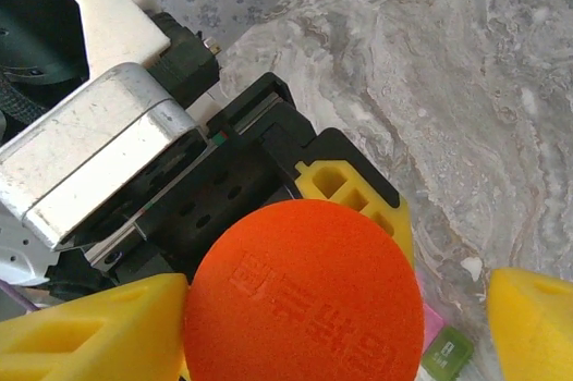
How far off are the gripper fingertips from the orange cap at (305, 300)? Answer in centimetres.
approx 1.1 centimetres

